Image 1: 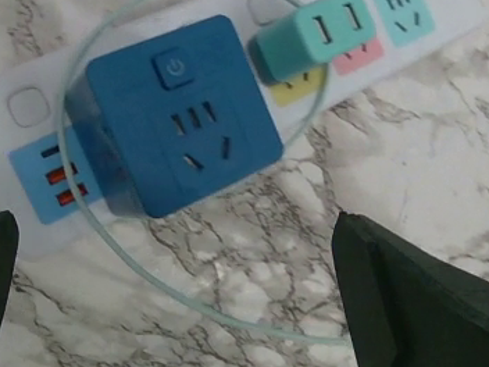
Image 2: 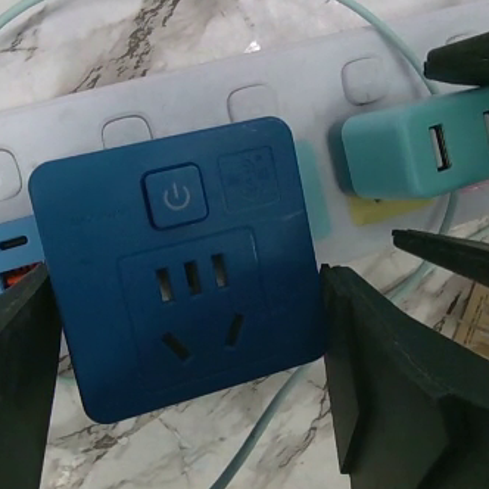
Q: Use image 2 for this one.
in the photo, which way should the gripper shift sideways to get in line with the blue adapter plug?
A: right
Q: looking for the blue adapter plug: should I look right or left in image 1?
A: left
